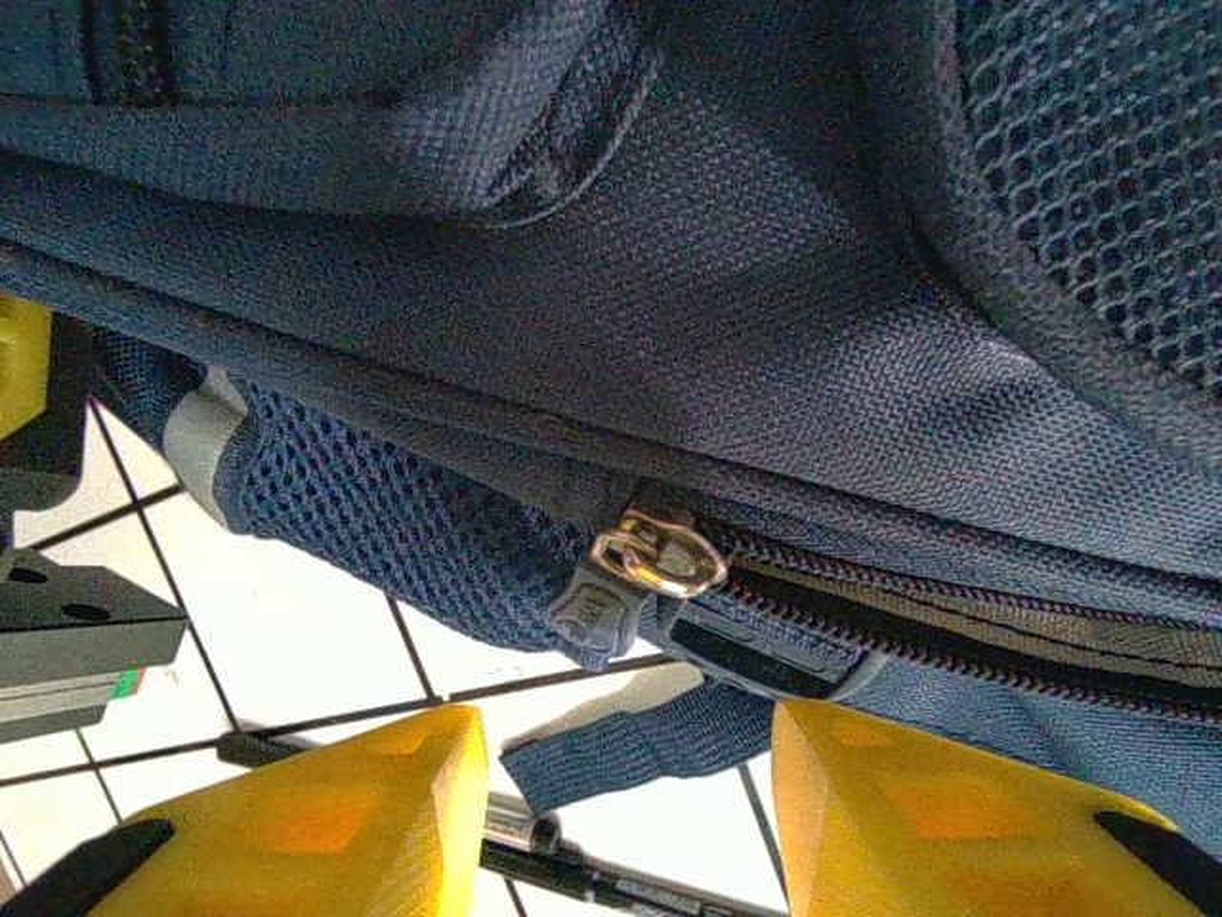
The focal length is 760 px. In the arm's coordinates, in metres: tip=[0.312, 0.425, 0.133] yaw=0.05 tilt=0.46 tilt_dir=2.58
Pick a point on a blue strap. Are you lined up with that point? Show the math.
Blue strap: pixel (707, 723)
Spot straight below the gripper: (790, 509)
Gap right in the picture ≈ -0.020 m
Gap up in the picture ≈ -0.063 m
Picture right, in the arm's axes = (cos(yaw), sin(yaw)) = (cos(0.05), sin(0.05)) = (0.999, 0.050)
Picture up, in the arm's axes = (-sin(yaw), cos(yaw)) = (-0.050, 0.999)
Move = gap right × picture right + gap up × picture up = -0.020 × (0.999, 0.050) + (-0.063) × (-0.050, 0.999) = (-0.017, -0.064) m
Target = tip + move = (0.312, 0.425) + (-0.017, -0.064) = (0.295, 0.361) m
Distance to move = √((-0.017)² + (-0.064)²) = 0.066 m
Lined up (within 0.02 m)? 0.066 ≥ 0.02, so no
